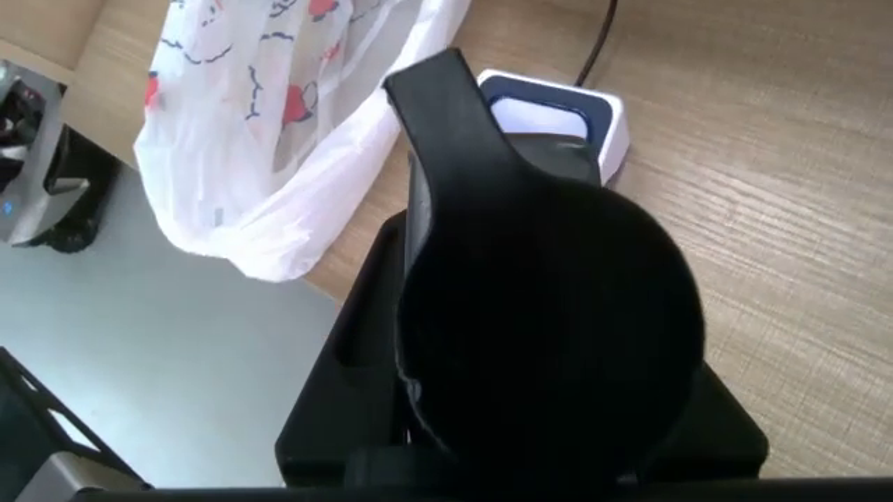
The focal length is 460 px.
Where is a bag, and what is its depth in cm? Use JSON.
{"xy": [268, 134], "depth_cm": 39.8}
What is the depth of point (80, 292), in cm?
155.4
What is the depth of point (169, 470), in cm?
126.5
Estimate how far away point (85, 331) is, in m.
1.505
